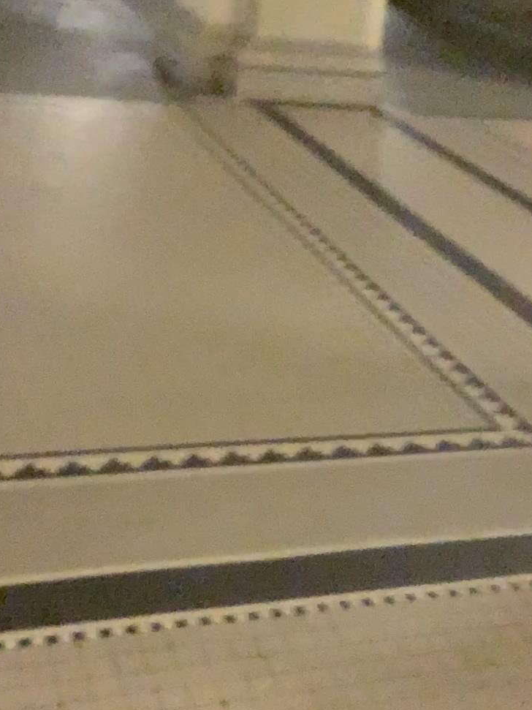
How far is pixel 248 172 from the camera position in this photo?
4345mm

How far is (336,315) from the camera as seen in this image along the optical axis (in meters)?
3.12

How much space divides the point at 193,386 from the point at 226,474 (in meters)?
0.39

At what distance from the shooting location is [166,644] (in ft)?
5.81

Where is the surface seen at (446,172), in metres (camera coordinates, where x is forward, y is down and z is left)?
(4.68, -0.73, -0.72)

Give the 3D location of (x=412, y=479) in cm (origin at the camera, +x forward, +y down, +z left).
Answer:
(232, 25, -29)

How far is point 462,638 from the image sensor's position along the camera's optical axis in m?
1.86

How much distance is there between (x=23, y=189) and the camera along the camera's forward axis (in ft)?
12.5

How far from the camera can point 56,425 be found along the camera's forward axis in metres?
2.36

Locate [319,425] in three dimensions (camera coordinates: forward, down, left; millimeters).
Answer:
(2495, 148, -114)

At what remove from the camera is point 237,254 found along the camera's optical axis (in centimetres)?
348

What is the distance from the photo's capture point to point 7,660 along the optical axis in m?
1.69

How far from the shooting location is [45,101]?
4.95 m
